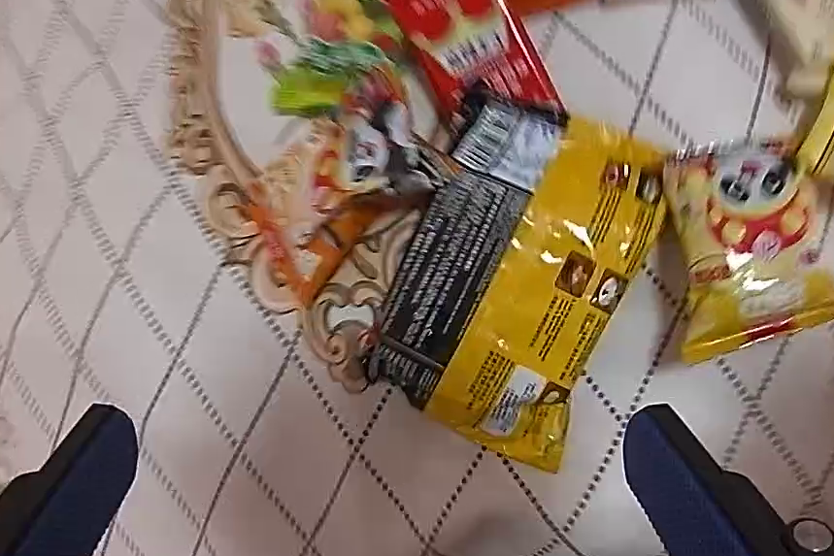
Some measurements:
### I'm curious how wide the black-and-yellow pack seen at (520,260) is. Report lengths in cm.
8.0 cm.

